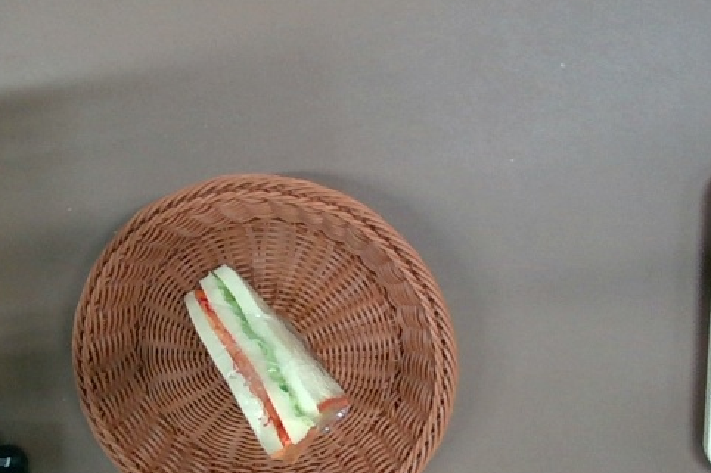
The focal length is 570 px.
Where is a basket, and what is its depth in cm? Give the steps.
Pixel: (140, 422)
Edge pixels: (73, 358), (456, 358)
Apparent span = 456 - 73 = 383 px
Real span ≈ 29.1 cm
Depth = focal length × real span / apparent span = 570 × 29.1 / 383 = 43.3 cm
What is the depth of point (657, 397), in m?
0.462
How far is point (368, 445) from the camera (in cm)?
47.1
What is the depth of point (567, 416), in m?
0.473
